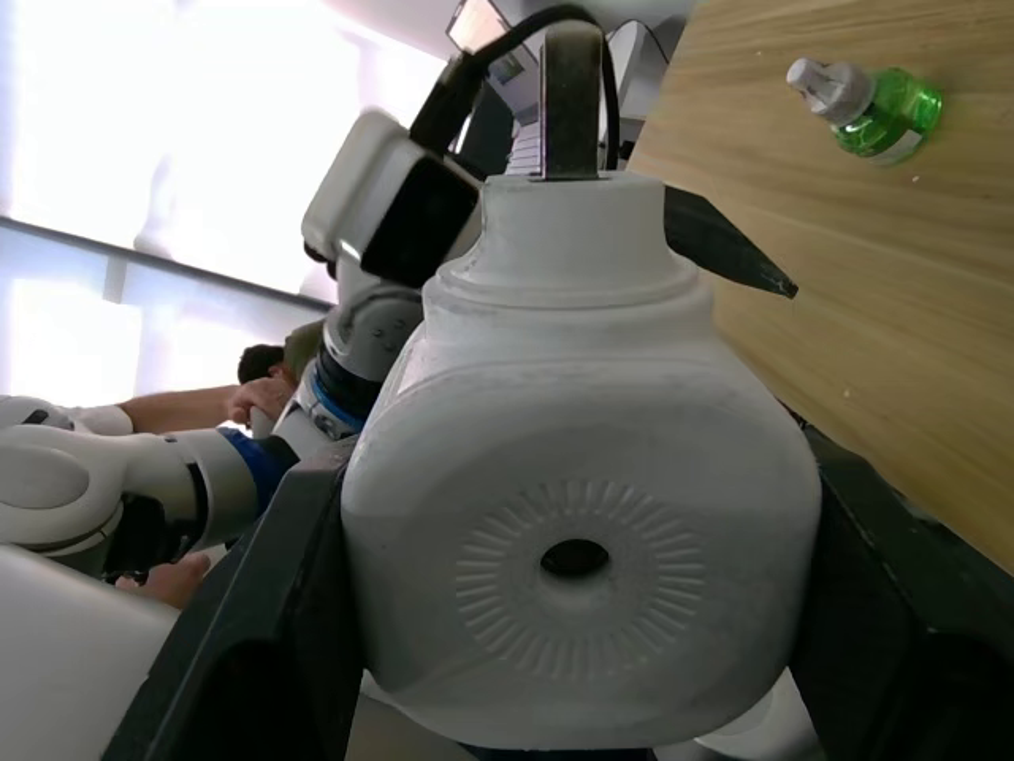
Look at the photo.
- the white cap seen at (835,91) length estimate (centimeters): 4
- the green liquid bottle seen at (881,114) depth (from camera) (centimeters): 31
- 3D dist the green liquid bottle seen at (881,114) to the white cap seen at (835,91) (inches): 1
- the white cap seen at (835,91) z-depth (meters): 0.30
